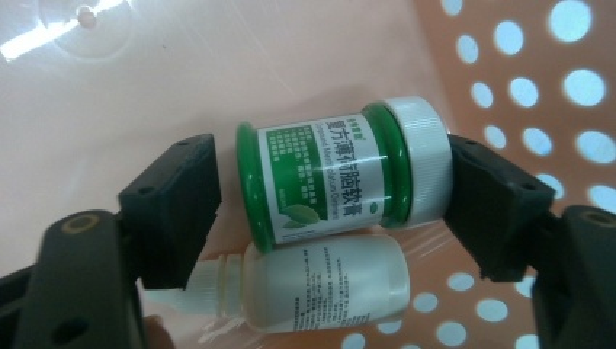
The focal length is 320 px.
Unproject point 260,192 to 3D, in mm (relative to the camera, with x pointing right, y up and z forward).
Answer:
(-12, -5, 81)

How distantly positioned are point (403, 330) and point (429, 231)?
0.136 ft

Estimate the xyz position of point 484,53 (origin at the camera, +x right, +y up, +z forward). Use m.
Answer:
(0.051, 0.035, 0.090)

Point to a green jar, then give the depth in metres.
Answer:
(342, 175), 0.081 metres

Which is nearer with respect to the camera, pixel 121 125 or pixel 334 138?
pixel 334 138

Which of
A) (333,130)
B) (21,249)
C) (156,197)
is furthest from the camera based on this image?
(21,249)

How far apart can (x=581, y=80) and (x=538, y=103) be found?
0.013m

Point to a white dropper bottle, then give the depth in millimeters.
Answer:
(320, 287), 96 millimeters

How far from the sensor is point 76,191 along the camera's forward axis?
0.351 feet

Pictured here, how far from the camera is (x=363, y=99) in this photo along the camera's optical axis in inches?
4.53

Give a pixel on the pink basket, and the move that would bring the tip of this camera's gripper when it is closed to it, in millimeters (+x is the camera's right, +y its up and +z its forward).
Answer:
(509, 44), offset (47, 29, -27)

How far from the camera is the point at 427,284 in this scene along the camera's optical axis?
0.392ft

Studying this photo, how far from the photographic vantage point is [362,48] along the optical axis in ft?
0.362

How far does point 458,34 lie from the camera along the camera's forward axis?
0.313ft

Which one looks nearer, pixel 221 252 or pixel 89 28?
pixel 89 28

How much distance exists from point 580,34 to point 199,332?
15.0 centimetres

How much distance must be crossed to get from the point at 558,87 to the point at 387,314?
0.079 m

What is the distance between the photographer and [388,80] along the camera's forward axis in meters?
0.115

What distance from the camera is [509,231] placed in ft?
0.217

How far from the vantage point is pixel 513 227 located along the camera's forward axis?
65 millimetres
